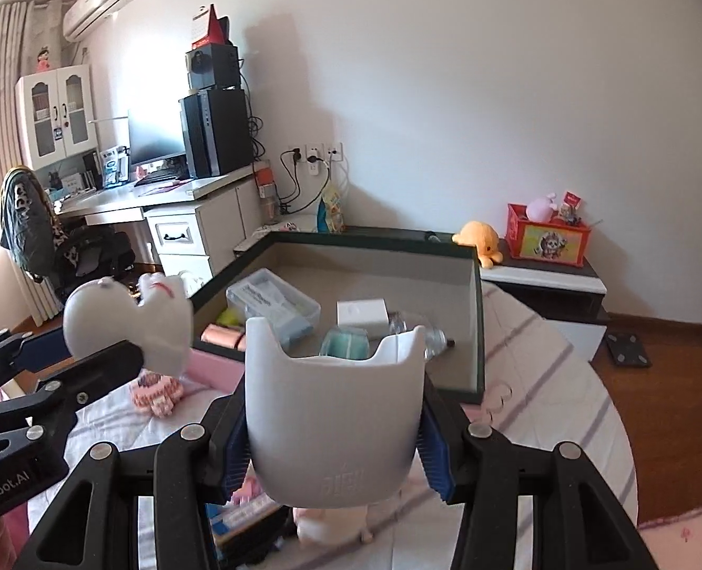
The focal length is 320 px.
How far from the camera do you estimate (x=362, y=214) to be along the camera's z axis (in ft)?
4.827

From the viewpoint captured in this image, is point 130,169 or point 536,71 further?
point 130,169

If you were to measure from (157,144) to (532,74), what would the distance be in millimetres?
1820

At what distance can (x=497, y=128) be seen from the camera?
1120 millimetres

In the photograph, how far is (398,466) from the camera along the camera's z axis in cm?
8.4

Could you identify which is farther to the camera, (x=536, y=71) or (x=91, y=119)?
(x=91, y=119)

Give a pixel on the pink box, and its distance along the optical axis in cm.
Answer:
(213, 367), 25.2 cm

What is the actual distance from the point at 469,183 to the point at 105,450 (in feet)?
4.658

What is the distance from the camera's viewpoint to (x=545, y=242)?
109.1cm

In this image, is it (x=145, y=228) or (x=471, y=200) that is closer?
(x=471, y=200)

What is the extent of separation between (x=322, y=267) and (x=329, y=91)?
1.125m

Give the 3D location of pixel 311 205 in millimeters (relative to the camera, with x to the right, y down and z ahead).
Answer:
(-184, -376, 1496)

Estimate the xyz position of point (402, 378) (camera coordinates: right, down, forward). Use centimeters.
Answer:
(1.5, 2.6, 8.7)

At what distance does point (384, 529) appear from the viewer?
160 mm

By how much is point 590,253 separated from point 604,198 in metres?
0.276

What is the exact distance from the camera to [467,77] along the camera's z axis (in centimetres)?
105.2

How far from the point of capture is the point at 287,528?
15.2cm

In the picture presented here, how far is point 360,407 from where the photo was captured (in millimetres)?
81
